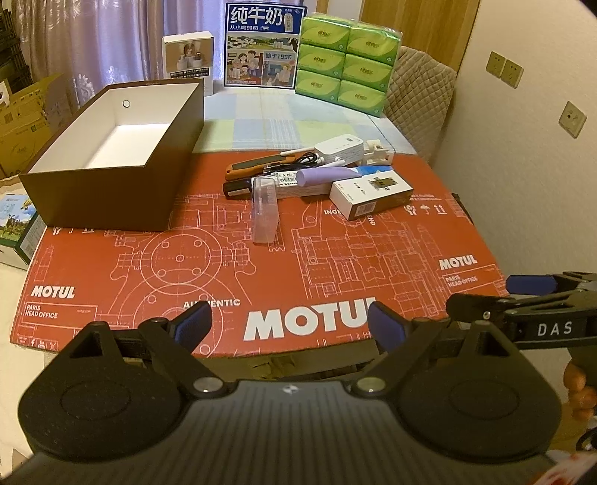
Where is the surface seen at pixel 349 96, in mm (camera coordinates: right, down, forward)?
(170, -402, 713)

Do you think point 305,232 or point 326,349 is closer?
point 326,349

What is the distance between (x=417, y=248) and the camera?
0.416m

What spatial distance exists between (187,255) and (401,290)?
0.981 ft

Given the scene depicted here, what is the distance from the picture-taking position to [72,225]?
35.6 cm

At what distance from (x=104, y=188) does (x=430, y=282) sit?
479 millimetres

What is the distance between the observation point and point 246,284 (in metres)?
0.345

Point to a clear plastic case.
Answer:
(266, 215)

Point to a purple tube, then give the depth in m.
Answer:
(325, 175), 0.437 m

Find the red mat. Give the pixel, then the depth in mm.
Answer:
(317, 269), 372 mm

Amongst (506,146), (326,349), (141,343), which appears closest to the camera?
(141,343)

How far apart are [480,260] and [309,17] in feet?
2.363

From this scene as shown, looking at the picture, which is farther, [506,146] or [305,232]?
[506,146]

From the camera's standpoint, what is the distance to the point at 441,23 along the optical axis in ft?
2.316

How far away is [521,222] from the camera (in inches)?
28.65

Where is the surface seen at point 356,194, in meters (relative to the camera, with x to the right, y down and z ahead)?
(0.105, -0.067, 0.428)

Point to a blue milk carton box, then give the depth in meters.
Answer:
[263, 47], 0.679 meters

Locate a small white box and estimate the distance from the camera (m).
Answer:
(188, 60), 0.600 m

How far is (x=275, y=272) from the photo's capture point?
1.184 feet

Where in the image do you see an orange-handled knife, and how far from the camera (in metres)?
(254, 168), 0.482 metres

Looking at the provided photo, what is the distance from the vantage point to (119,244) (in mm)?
356

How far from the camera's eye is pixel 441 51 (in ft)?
2.632

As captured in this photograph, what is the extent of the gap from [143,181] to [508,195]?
1.084 meters
